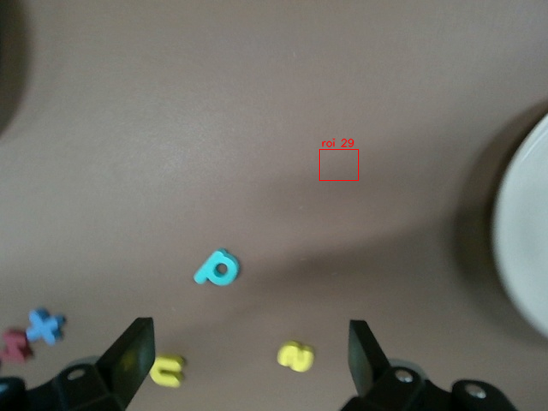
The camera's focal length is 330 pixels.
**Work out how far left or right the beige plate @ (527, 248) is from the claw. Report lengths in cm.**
The lateral shift required before the jaws line up with the beige plate @ (527, 248) is 19.4 centimetres right.

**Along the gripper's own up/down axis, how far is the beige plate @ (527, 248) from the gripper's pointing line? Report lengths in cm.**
The TCP, moving up or down in the tool frame to center on the beige plate @ (527, 248), needs to go 2.1 centimetres up.

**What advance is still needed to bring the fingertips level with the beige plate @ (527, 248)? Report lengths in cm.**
Projected onto the approach axis, the distance from the fingertips to the beige plate @ (527, 248) comes to 7.5 centimetres.

